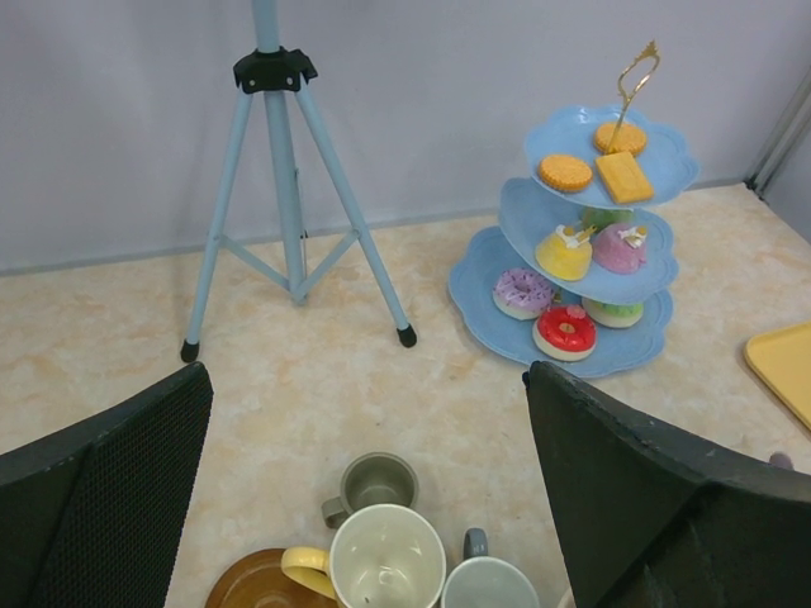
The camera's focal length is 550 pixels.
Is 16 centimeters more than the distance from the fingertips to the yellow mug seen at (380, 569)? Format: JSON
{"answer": false}
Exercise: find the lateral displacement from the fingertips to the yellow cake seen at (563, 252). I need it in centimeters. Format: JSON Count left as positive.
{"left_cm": -19.2}
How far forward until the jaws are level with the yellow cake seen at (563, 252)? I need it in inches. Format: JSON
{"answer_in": 12.1}
